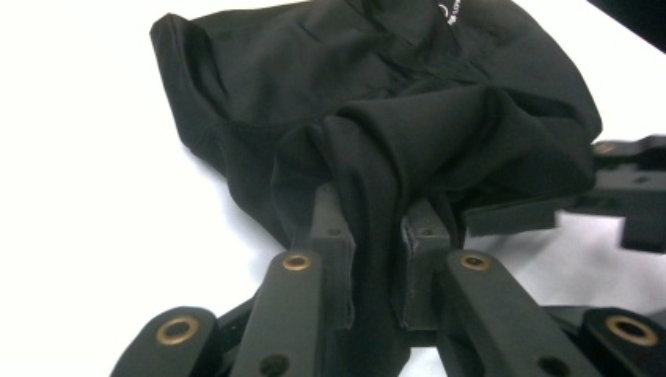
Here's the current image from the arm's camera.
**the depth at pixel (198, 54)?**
0.210 m

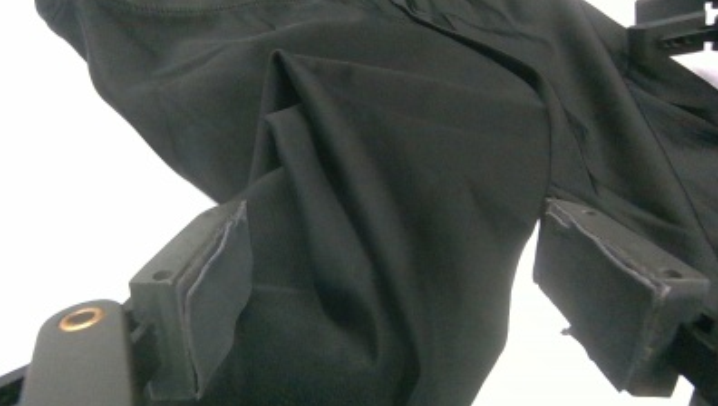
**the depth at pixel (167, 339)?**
0.067 m

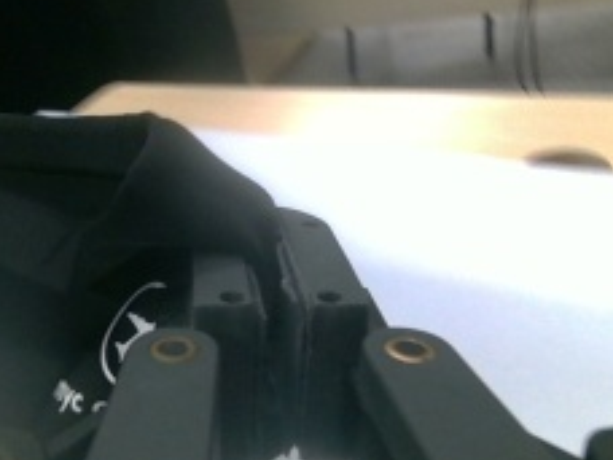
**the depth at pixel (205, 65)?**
1.304 m

